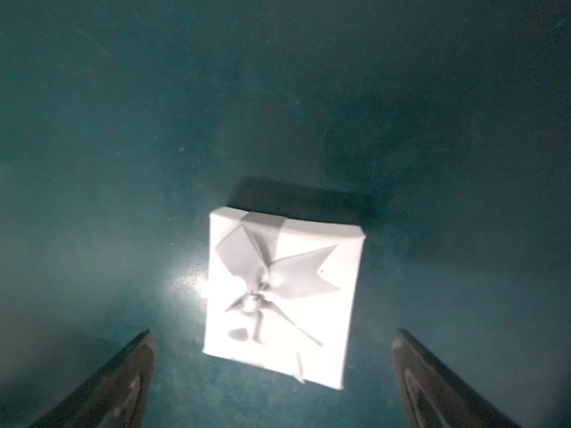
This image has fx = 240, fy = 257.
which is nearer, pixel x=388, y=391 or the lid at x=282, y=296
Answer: The lid at x=282, y=296.
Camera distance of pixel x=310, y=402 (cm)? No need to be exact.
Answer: 16 cm.
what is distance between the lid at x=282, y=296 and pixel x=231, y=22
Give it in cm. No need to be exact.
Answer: 13 cm.
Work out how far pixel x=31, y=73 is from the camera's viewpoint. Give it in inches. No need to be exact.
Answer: 6 in.
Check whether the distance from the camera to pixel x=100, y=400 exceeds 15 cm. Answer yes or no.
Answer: No.
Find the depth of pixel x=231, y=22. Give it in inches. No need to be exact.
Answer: 5 in.
